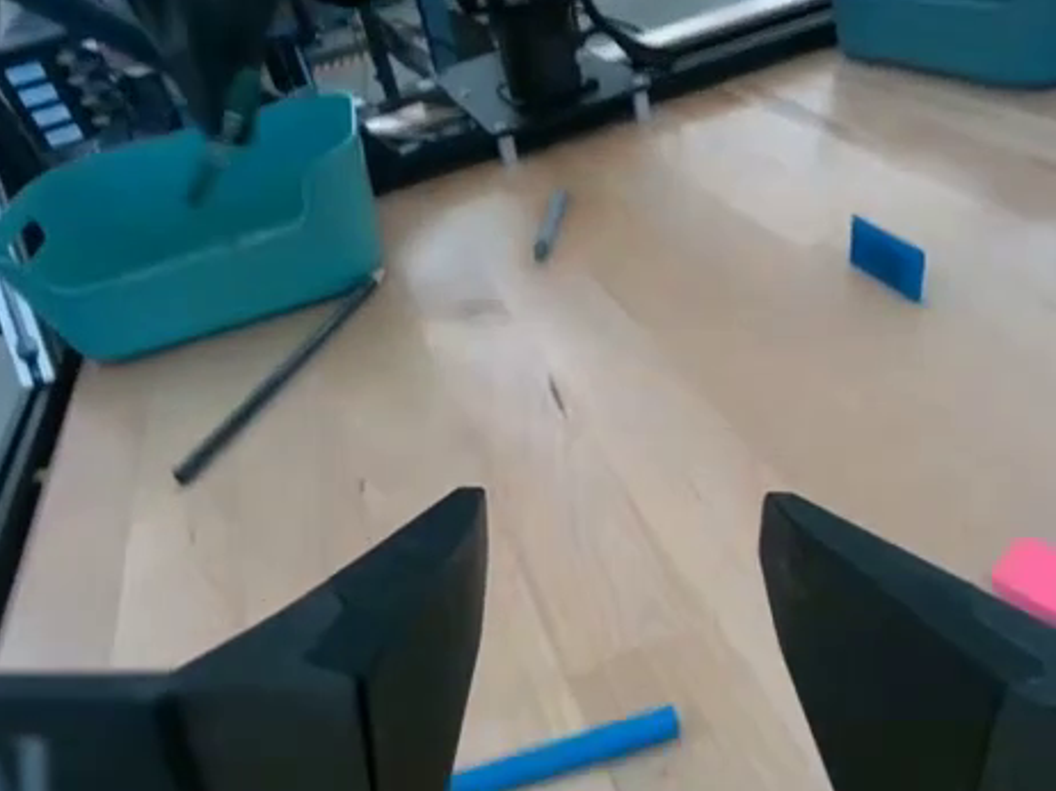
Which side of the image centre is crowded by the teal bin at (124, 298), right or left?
left
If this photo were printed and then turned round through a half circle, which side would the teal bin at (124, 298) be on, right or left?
right
